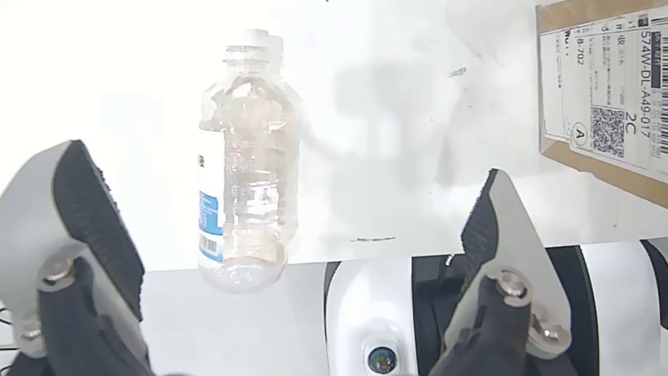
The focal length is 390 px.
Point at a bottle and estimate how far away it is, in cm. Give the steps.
Location: (247, 127)
Edge pixels: (247, 31), (247, 291)
Size in pixels = 291 - 31 = 260 px
True size ~ 19.0 cm
Depth = focal length * true size / size in pixels = 390 * 19.0 / 260 = 28.5 cm
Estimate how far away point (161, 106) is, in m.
0.307
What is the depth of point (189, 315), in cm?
105.5
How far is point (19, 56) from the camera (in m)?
0.309
